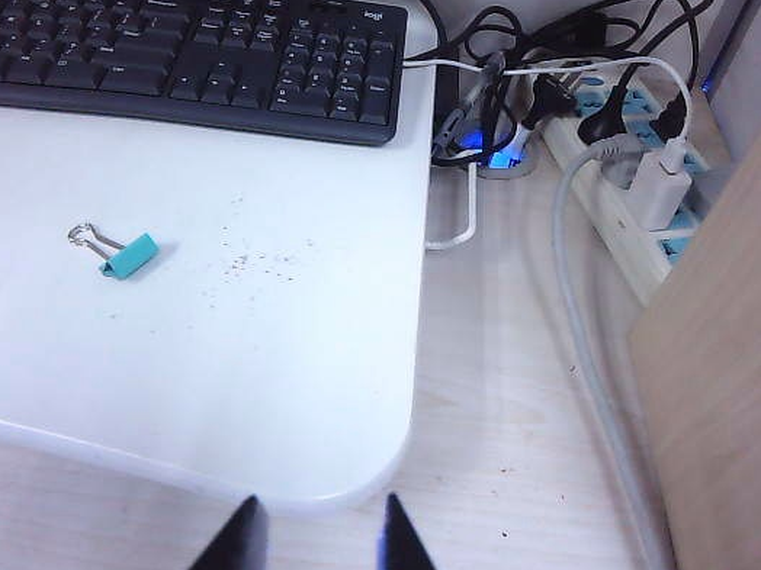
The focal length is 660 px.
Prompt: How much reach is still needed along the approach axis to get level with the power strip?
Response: about 306 mm

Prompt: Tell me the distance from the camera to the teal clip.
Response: about 335 mm

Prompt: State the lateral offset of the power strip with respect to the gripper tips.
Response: 168 mm right

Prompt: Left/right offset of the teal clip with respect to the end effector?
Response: 127 mm left

